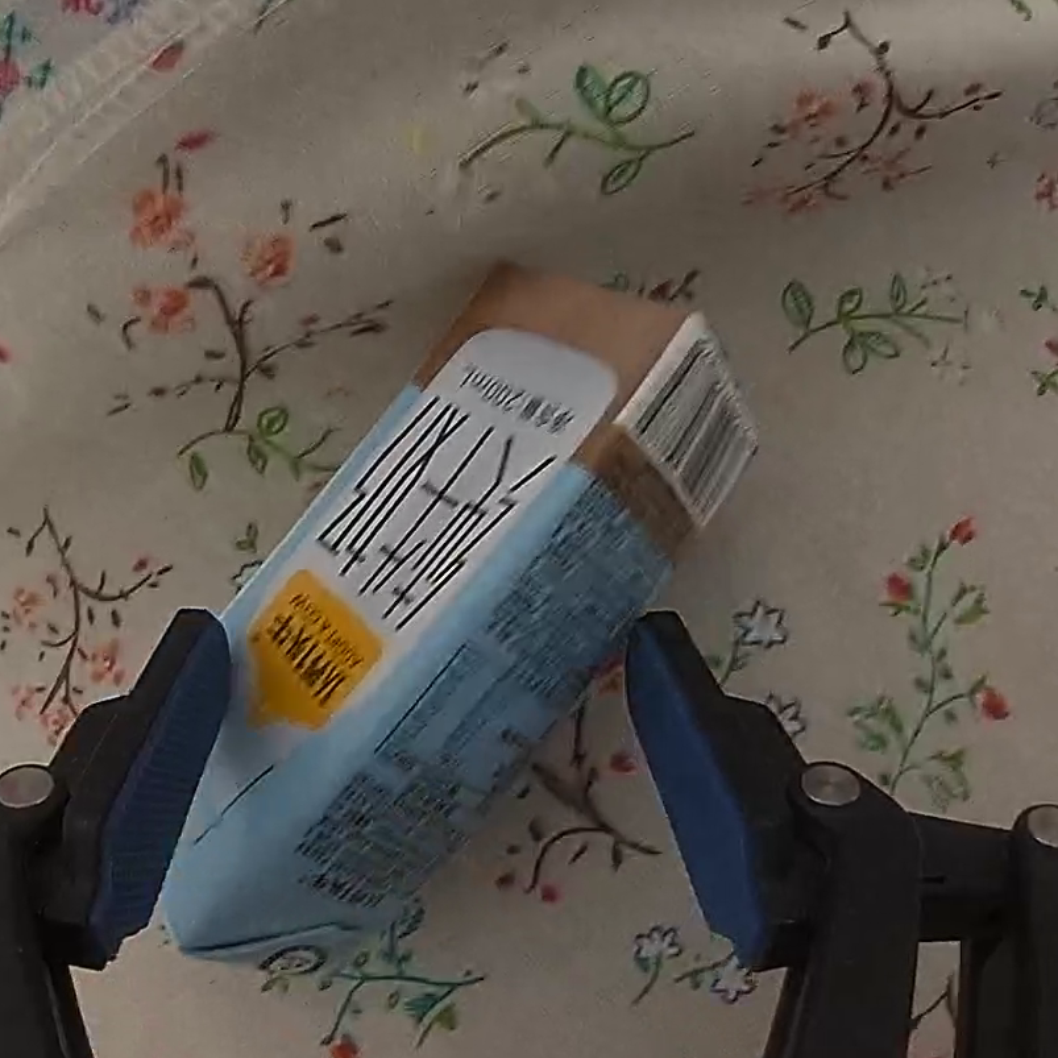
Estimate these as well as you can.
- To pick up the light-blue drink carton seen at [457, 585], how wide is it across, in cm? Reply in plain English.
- Edge to edge, the light-blue drink carton seen at [457, 585] spans 5.0 cm.
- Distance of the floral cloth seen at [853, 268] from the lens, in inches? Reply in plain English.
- The z-distance from the camera to the floral cloth seen at [853, 268] is 6.2 in.
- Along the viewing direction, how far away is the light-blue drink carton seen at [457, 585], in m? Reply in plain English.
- Relative to the camera, the light-blue drink carton seen at [457, 585] sits at a depth of 0.103 m.
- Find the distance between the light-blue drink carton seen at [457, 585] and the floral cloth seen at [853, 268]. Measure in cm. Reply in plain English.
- Straight-line distance, the light-blue drink carton seen at [457, 585] to the floral cloth seen at [853, 268]: 11.7 cm.
